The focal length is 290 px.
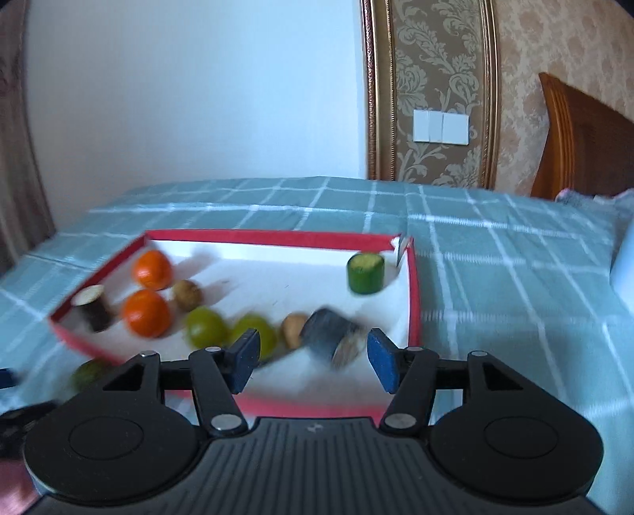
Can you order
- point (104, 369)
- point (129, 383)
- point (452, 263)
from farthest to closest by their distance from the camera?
1. point (452, 263)
2. point (104, 369)
3. point (129, 383)

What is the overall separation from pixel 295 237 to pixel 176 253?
0.16 metres

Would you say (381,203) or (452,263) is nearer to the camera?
(452,263)

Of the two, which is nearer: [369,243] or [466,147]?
[369,243]

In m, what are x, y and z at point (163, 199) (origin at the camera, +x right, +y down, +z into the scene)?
(-0.322, -0.137, 0.562)

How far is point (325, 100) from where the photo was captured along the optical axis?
29.21 inches

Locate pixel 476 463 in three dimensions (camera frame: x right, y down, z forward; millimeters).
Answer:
(30, 37, 40)

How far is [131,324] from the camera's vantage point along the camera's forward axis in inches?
8.26

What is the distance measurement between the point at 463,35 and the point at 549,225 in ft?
1.96

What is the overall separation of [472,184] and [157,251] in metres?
0.85

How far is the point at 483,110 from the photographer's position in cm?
67.3

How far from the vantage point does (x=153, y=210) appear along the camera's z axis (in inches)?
20.02

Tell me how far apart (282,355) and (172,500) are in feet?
0.59

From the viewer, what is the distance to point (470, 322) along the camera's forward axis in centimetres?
22.4

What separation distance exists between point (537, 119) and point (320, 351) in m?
1.08

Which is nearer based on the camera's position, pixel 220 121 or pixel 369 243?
pixel 369 243

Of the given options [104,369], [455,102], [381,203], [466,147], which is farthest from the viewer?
[466,147]

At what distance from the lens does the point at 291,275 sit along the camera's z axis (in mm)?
294

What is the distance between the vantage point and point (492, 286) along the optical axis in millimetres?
263

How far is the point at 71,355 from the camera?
0.20 meters

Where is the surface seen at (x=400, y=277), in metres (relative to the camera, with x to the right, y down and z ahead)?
(0.081, 0.013, 0.273)

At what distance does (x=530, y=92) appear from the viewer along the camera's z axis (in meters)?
0.67

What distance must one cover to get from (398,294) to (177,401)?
200mm
